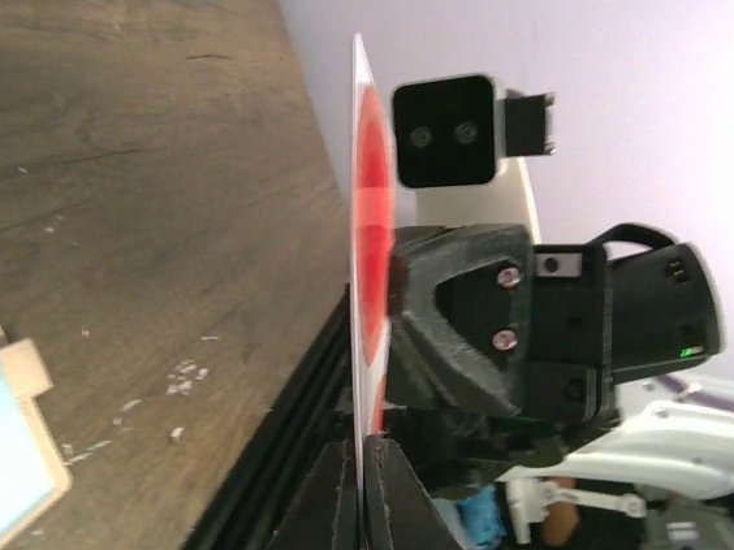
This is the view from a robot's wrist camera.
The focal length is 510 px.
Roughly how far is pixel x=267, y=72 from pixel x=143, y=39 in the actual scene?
roughly 18.4 centimeters

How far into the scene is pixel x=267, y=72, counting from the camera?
roughly 49.3 centimeters

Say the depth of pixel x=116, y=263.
roughly 26.0 centimeters

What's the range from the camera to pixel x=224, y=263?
roughly 35.4 centimeters

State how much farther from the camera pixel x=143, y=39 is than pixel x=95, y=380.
roughly 8.8 centimeters

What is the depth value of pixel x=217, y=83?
roughly 39.8 centimeters

